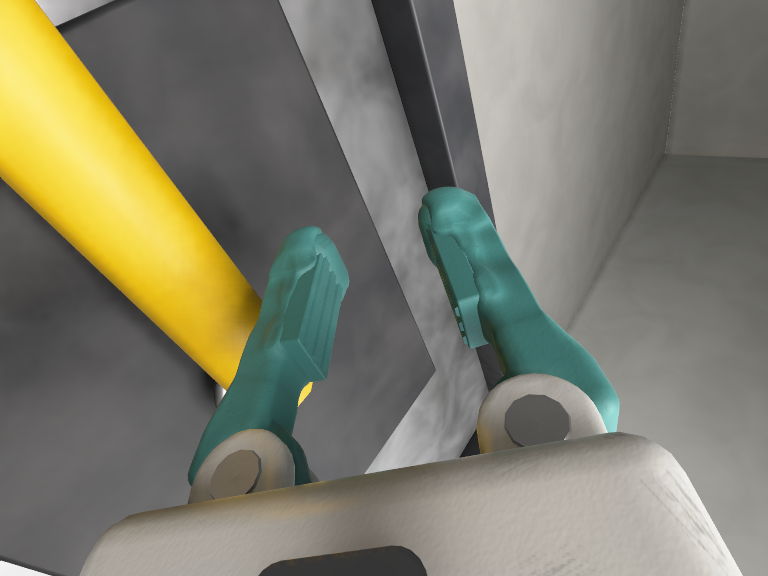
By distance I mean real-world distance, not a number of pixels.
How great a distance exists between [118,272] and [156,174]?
2.3cm

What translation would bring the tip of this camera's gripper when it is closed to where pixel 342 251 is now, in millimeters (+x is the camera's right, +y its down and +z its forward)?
(-17, -2, 55)

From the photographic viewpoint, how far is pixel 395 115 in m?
0.253

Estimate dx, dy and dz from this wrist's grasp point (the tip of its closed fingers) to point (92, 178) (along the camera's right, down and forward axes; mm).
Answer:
(-55, -8, -41)

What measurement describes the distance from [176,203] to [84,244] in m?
0.020

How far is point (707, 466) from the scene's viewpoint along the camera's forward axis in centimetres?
232.9

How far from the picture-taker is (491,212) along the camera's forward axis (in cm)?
31.7

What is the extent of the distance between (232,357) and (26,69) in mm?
75

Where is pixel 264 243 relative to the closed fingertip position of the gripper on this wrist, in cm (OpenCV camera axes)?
(-4.1, -0.2, 2.6)

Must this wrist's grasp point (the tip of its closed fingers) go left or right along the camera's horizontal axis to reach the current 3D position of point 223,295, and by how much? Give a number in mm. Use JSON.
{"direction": "left", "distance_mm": 40}

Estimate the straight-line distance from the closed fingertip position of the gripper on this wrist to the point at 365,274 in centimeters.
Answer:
7.0

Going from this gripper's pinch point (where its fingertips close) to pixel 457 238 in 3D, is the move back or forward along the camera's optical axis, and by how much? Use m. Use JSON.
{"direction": "back", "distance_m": 0.023}

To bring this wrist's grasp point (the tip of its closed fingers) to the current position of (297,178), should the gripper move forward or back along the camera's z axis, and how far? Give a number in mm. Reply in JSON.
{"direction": "forward", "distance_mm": 30}

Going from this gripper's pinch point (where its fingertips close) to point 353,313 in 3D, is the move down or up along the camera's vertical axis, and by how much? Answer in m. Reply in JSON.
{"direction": "down", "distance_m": 0.025}

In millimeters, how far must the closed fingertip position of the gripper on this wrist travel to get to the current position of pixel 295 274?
28

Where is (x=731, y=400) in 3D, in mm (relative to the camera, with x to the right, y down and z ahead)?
(2065, 669, 2519)

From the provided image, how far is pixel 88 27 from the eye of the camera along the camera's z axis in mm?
99

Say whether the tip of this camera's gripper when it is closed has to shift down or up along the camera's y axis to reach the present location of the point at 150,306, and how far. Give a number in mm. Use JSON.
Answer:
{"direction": "down", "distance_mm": 18}

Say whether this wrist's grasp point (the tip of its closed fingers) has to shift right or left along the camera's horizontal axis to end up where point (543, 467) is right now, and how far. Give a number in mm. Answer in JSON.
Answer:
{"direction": "right", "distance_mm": 18}

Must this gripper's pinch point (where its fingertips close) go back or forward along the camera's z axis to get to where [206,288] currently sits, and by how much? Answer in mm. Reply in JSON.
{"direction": "back", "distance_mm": 18}
